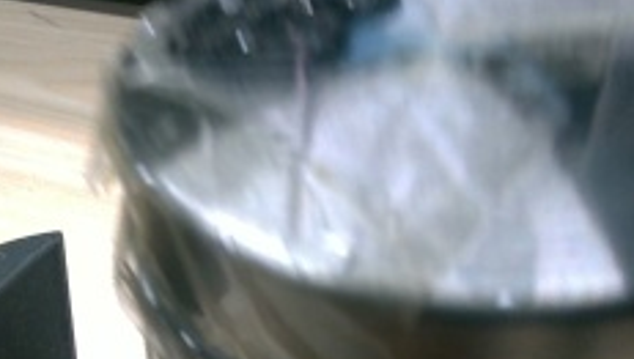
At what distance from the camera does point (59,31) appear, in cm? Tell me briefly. 31.3 cm or so.
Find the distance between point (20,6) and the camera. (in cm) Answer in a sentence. I'd estimate 33.6 cm.
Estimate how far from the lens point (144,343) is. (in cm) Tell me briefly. Around 16.3 cm.
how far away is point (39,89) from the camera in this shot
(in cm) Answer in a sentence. That's 26.8 cm.
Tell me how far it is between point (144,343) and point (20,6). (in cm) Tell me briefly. Best guess: 25.4 cm.
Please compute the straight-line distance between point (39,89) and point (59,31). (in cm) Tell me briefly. Roughly 5.9 cm in a straight line.
